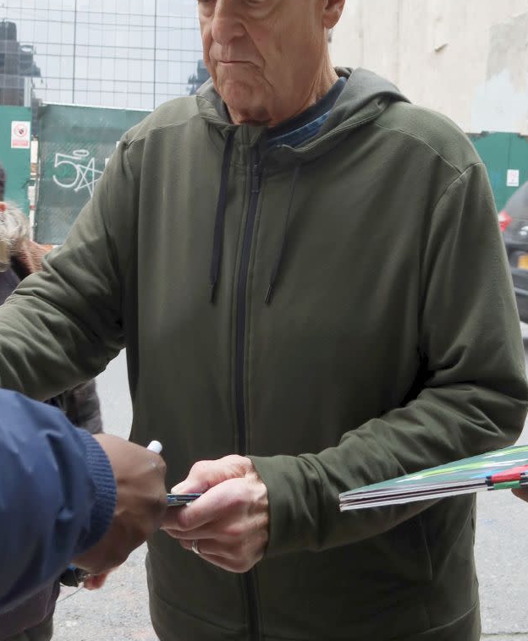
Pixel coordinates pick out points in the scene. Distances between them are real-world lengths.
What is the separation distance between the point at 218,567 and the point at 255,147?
81 centimetres

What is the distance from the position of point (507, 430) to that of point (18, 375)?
0.93 metres

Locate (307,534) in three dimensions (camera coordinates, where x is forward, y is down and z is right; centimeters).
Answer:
(158, 36, 7)

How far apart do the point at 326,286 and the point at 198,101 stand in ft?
1.72

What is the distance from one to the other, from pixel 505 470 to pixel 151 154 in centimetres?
105

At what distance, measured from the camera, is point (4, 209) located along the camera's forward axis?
315cm

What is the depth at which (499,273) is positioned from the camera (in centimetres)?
170

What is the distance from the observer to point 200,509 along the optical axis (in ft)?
4.79

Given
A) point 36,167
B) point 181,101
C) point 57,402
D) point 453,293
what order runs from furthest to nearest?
1. point 36,167
2. point 57,402
3. point 181,101
4. point 453,293

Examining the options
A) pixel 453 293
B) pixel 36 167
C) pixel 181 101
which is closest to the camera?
pixel 453 293

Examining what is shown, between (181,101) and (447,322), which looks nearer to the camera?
(447,322)

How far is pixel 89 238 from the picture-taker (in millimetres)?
1966

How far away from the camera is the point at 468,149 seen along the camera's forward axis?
178 centimetres

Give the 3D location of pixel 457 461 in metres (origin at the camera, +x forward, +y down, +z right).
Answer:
(1.56, 0.23, 0.32)

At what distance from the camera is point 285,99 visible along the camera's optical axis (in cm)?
184

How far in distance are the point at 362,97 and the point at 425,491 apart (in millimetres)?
816

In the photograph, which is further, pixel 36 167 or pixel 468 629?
pixel 36 167

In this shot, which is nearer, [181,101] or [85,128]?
[181,101]

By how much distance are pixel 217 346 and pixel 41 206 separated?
12.3 metres

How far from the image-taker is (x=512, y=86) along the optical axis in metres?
23.1

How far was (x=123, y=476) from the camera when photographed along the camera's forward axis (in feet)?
4.33

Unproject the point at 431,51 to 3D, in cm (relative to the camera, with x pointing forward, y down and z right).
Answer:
(2822, -824, 511)

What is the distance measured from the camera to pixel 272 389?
174 cm
